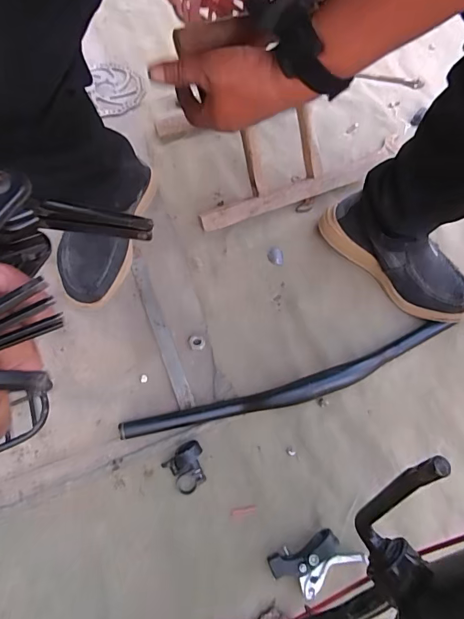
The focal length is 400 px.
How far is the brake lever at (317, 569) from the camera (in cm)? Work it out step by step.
Edges: (267, 557), (367, 564)
Physical span ≈ 11.5 cm
Apparent span = √((367 − 267)² + (564 − 557)²) = 100 px
Distance from the camera = focal length × physical span ÷ apparent span = 400 × 11.5 ÷ 100 = 46.0 cm
